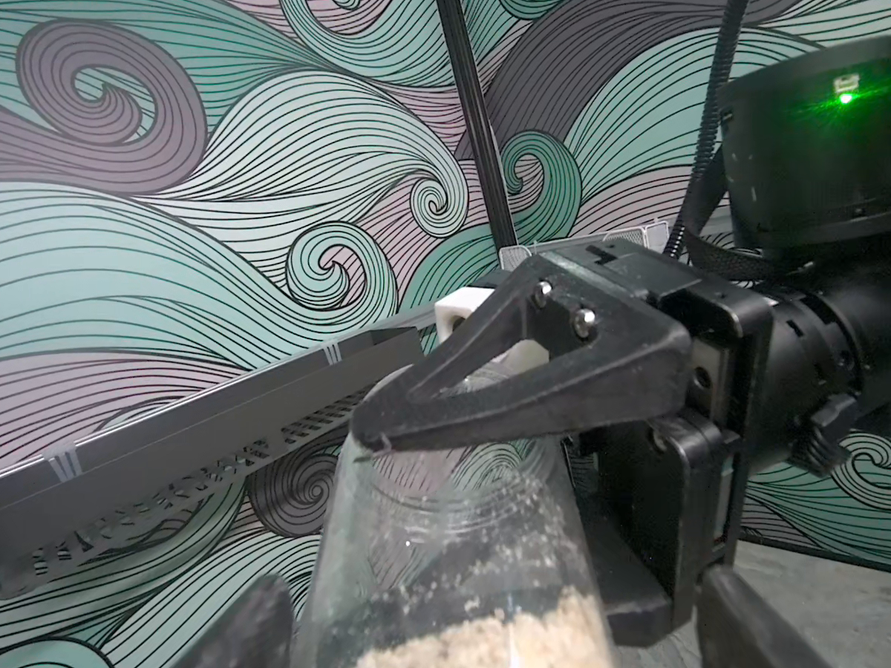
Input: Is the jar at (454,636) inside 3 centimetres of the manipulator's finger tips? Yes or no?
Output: Yes.
